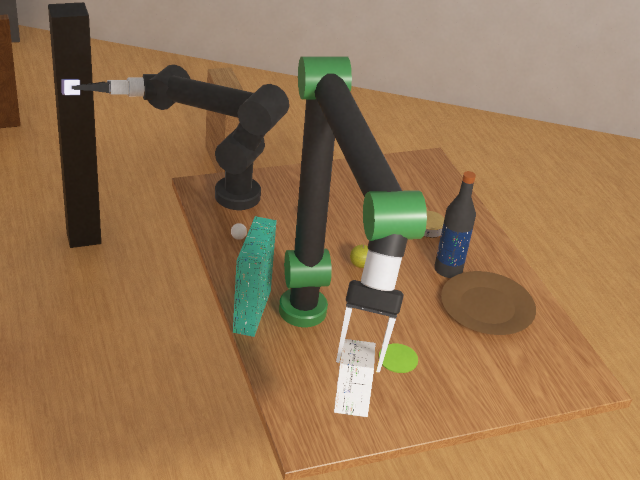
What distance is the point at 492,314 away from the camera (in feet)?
8.150

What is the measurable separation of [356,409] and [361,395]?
0.091 feet

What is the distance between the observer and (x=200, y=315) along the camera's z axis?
375.4cm

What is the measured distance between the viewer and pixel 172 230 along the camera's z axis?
414.4 centimetres

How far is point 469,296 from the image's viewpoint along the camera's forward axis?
253.1 centimetres

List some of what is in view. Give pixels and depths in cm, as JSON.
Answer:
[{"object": "coaster", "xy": [399, 358], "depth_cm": 233.0}]

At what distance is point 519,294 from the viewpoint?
2.544 m

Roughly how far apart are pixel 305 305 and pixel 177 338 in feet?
4.521

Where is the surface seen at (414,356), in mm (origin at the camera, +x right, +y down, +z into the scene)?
(223, 275, 2340)

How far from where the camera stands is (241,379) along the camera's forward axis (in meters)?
3.514

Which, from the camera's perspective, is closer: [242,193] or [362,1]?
[242,193]

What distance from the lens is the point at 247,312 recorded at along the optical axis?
90.71 inches

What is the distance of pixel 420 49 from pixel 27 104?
6.450 ft

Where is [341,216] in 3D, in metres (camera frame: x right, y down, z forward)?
(0.060, -0.065, 2.756)

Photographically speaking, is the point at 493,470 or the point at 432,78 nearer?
the point at 493,470

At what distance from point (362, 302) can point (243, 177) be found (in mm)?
948

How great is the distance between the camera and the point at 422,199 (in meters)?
1.799

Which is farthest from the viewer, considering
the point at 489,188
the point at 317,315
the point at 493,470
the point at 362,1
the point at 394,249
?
the point at 362,1
